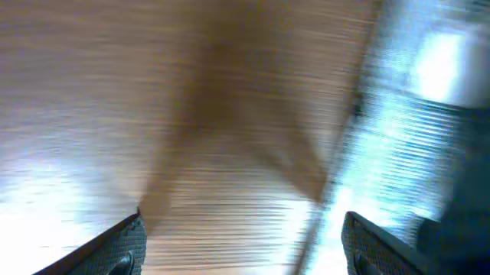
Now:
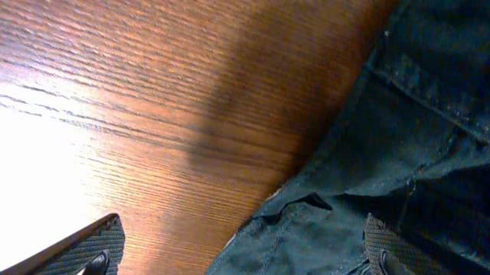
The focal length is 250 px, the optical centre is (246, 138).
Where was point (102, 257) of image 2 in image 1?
on the gripper
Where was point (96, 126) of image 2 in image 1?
out of view
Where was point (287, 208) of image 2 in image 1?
out of view
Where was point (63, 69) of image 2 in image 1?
out of view
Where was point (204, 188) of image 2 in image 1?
out of view
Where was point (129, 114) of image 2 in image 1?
out of view
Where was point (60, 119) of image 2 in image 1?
out of view
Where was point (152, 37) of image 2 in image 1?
out of view
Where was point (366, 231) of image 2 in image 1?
on the gripper
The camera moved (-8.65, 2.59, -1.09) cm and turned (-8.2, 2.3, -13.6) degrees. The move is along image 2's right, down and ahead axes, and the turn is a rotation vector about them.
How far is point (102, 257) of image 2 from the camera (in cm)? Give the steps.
Match in image 1: it moves with the camera, so can't triangulate
Depth ≈ 8.1 cm
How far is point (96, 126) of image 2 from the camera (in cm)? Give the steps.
Match in image 1: out of view, so can't triangulate
Depth ≈ 10.7 cm
